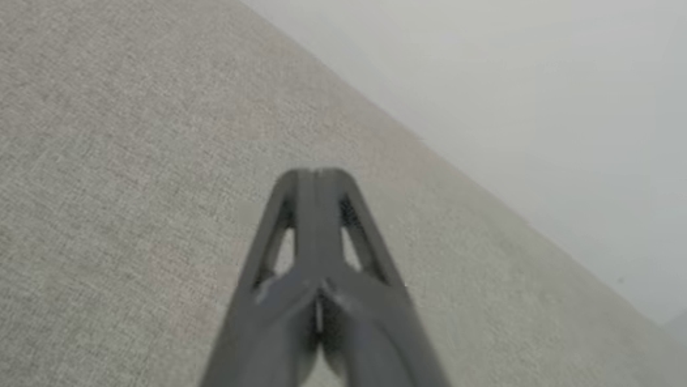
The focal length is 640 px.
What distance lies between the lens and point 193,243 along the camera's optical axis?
0.267 metres

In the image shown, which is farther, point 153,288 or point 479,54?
point 479,54

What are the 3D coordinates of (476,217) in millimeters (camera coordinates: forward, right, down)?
(457, 91, 15)

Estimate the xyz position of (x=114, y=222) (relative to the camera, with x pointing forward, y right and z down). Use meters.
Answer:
(0.248, -0.087, 0.011)

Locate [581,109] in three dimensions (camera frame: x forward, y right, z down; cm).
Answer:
(71.5, 26.1, -9.4)

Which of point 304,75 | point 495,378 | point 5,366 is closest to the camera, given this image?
point 5,366

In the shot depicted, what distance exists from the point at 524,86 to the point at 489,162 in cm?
10.7

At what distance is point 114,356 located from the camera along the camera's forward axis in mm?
219

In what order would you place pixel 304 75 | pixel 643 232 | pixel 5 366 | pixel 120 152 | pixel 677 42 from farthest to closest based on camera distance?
pixel 643 232
pixel 677 42
pixel 304 75
pixel 120 152
pixel 5 366

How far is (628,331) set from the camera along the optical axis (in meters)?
0.507

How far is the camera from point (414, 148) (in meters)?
0.471

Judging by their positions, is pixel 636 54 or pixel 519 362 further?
pixel 636 54

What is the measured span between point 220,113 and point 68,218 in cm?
11.6

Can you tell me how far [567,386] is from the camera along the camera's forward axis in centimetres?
38.4

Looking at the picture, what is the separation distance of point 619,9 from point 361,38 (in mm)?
261

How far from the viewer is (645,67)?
2.223ft

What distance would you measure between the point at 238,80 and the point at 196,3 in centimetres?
7.6

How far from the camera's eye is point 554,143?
2.446 ft

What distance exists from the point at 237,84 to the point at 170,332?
16.7cm

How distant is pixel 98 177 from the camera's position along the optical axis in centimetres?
25.5

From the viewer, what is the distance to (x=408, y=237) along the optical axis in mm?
370

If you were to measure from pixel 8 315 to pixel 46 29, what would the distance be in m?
0.147
